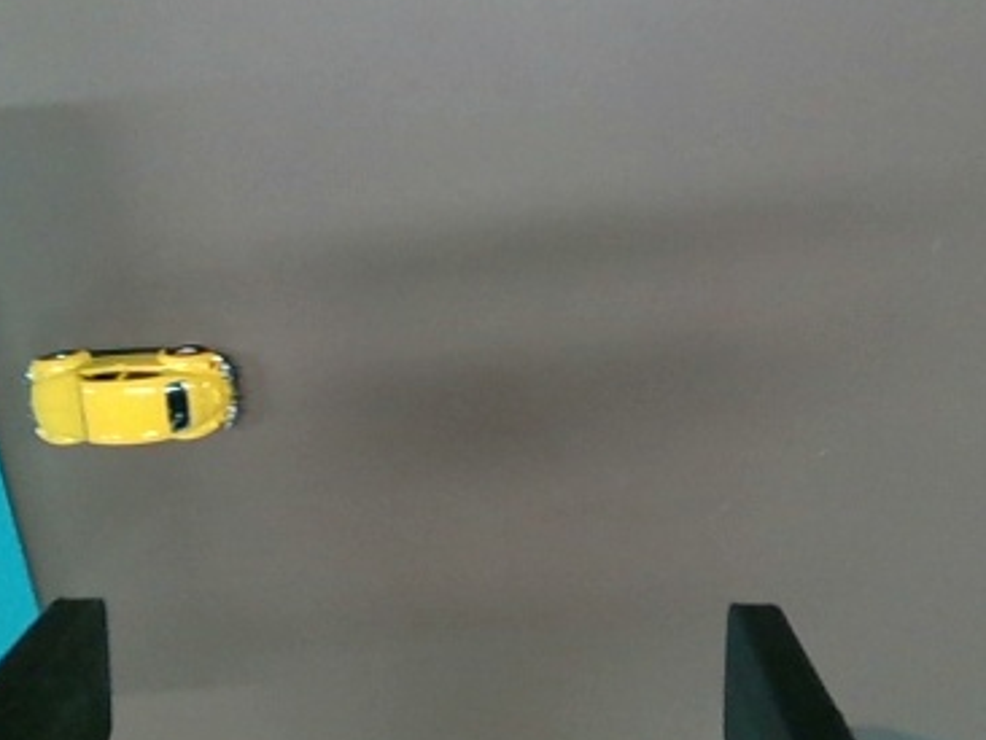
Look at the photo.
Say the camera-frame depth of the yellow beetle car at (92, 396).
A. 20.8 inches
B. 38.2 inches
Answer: A
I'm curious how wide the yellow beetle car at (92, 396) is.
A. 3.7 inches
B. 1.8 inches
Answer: B
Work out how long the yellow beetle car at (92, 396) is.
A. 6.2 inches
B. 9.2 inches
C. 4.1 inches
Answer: C
